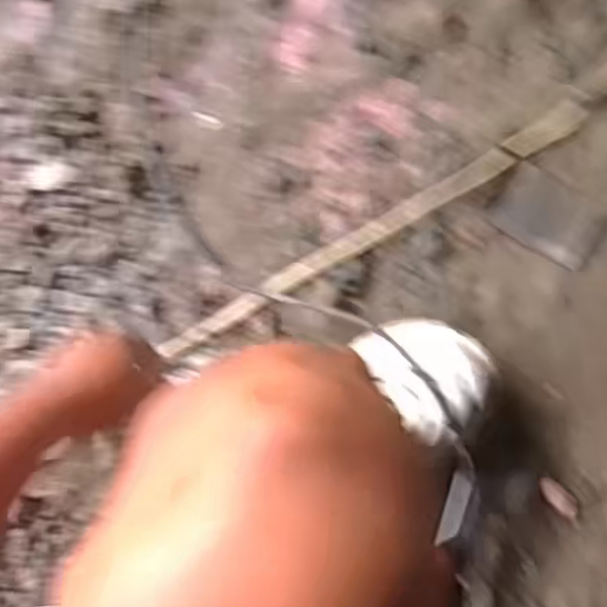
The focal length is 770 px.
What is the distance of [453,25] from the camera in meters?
0.768

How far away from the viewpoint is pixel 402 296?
778mm

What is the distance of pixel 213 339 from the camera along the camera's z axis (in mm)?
796

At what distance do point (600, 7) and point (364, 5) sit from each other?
241 mm

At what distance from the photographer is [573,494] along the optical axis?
2.544ft

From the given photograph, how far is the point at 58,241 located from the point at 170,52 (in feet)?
0.766

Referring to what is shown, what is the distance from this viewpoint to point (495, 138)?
75.3cm

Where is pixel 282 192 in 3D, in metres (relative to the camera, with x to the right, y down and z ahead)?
(-0.022, -0.115, 0.789)

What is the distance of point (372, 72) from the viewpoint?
0.785m

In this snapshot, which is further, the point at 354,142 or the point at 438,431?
the point at 354,142

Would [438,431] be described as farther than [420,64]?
No

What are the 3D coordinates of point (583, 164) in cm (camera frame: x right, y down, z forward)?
(28.2, -14.1, 76.9)

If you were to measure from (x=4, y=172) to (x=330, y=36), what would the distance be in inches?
15.17

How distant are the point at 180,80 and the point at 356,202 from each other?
0.753 ft

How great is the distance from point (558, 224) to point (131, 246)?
0.434m

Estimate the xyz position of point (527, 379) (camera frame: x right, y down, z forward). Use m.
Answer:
(0.219, 0.072, 0.775)

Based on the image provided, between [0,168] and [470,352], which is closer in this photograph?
[470,352]

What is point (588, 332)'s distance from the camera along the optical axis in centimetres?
76.1

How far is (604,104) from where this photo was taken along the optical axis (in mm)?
756

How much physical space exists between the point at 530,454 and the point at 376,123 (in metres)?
0.362

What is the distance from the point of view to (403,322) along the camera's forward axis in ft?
2.438
